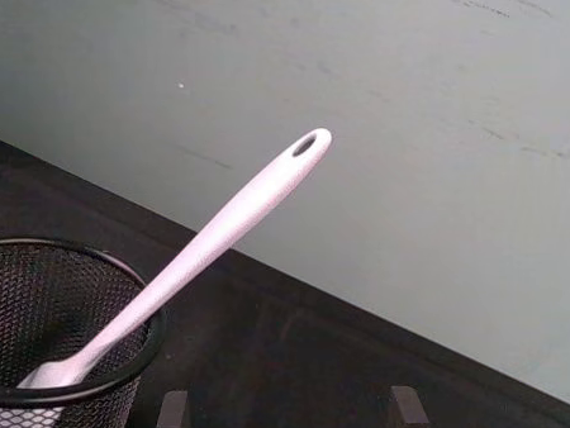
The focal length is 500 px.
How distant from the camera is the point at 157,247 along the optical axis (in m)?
0.403

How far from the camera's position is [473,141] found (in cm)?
66.7

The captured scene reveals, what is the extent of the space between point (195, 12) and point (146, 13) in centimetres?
7.8

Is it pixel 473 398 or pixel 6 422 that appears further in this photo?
pixel 473 398

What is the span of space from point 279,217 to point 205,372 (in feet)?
1.552

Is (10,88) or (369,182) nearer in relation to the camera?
(369,182)

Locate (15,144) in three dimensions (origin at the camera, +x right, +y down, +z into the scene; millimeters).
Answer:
(-473, -121, 848)

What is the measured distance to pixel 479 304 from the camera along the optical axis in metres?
0.744

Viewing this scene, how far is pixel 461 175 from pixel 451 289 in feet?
0.571

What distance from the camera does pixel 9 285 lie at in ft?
0.656

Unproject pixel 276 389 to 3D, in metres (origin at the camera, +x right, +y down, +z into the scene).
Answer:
(-0.005, 0.113, 0.319)

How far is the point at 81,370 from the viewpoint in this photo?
0.618ft

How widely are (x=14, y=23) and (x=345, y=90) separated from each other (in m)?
0.540

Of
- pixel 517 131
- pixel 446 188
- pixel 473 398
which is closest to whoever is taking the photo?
pixel 473 398

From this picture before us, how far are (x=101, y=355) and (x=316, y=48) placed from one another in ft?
1.863

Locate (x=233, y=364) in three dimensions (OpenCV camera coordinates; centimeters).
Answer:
(-3.4, 9.9, 32.6)

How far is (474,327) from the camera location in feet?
2.491

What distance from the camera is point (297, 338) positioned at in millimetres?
366

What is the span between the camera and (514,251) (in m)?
0.704

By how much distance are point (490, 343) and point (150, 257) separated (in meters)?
0.581

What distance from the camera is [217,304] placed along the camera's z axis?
37.0cm

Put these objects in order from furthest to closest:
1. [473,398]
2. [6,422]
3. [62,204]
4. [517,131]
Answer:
[517,131], [62,204], [473,398], [6,422]

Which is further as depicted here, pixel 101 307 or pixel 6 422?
pixel 101 307
